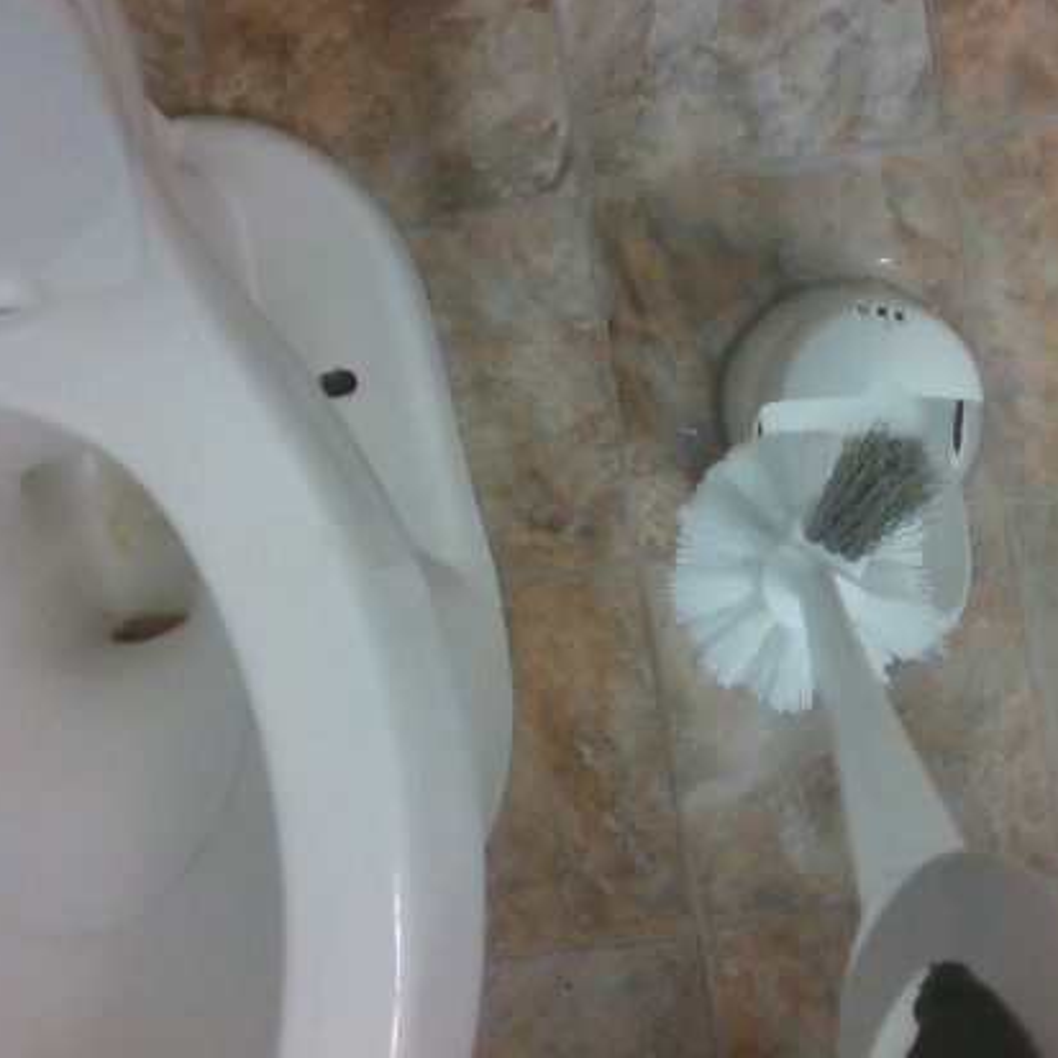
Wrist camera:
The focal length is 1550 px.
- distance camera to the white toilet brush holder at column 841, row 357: 0.66 m.
